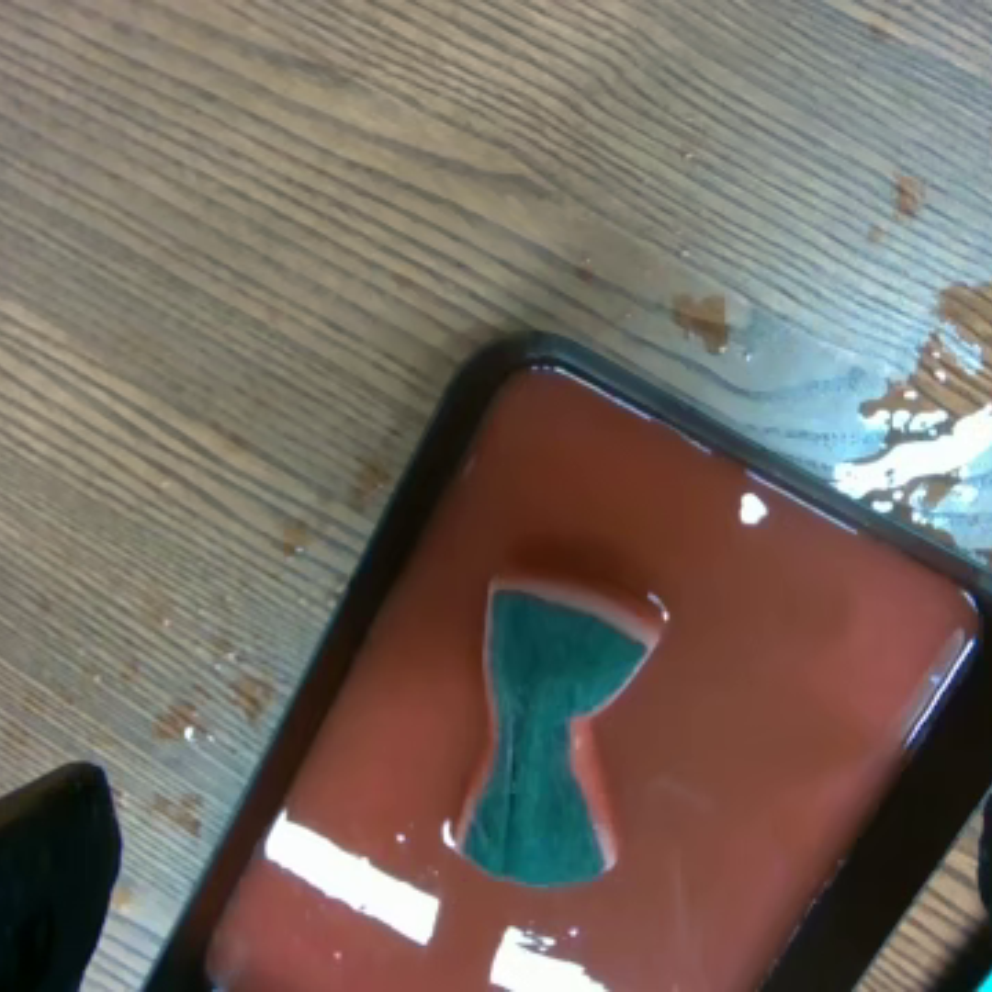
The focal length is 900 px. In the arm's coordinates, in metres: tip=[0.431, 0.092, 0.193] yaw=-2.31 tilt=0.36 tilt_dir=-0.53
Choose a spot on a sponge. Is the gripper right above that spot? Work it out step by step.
Sponge: at (569, 632)
Spot straight below the gripper: (595, 544)
Offset right in the image ≈ -0.006 m
Offset up in the image ≈ -0.022 m
Image right, in the arm's axes = (cos(yaw), sin(yaw)) = (cos(-2.31), sin(-2.31)) = (-0.674, -0.739)
Image up, in the arm's axes = (-sin(yaw), cos(yaw)) = (0.739, -0.674)
Move = offset right · image right + offset up · image up = -0.006 · (-0.674, -0.739) + (-0.022) · (0.739, -0.674) = (-0.012, 0.019) m
Goal = tip + move = (0.431, 0.092) + (-0.012, 0.019) = (0.419, 0.111) m
Distance to move = √((-0.012)² + 0.019²) = 0.022 m
Lined up (within 0.02 m)? 0.022 ≥ 0.02, so no
